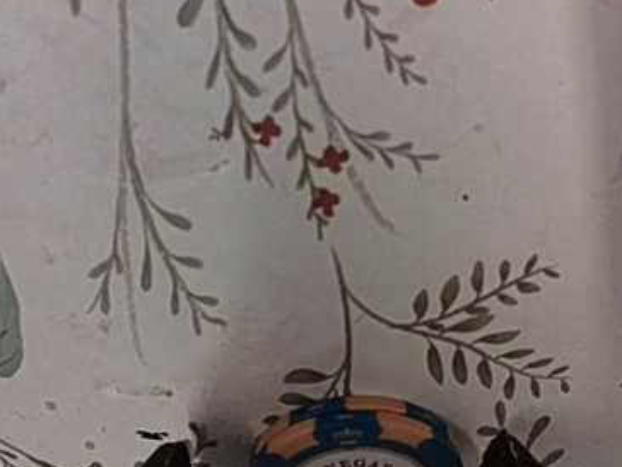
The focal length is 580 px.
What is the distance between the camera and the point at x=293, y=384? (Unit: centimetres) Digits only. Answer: 10
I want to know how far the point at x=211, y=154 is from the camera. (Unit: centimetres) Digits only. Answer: 8
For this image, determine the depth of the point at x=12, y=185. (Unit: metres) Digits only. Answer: 0.08
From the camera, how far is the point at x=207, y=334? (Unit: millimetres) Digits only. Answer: 94
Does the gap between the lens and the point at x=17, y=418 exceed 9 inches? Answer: no
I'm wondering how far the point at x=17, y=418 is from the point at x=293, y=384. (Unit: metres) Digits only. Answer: 0.06
